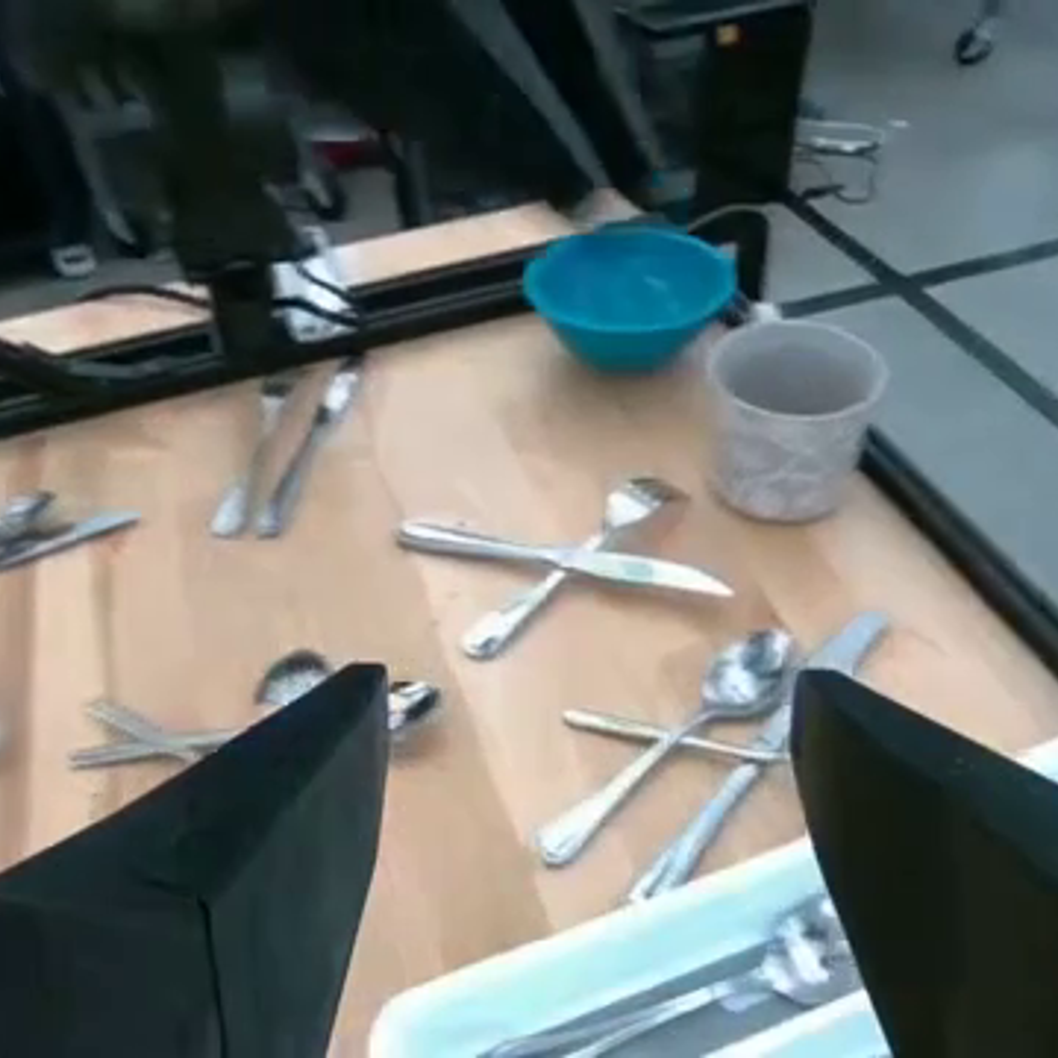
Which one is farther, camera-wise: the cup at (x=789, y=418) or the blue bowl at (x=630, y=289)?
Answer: That would be the blue bowl.
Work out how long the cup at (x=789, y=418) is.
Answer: About 12.7 cm.
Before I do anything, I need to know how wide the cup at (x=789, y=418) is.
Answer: 8.8 cm or so.
